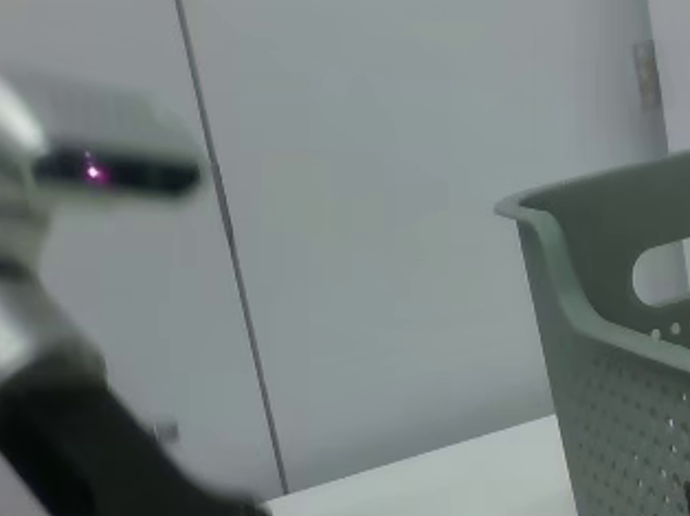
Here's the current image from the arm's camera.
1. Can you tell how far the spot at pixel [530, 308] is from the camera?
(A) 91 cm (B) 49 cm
A
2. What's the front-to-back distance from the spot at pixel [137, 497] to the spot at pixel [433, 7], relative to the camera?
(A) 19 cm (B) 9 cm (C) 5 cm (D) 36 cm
D
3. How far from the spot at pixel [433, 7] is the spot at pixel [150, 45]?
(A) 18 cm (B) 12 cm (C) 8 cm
A
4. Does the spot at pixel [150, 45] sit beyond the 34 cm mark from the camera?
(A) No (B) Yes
B
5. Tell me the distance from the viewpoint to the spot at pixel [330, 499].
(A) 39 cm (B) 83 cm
B
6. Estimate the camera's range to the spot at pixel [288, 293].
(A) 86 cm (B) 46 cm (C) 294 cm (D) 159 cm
A
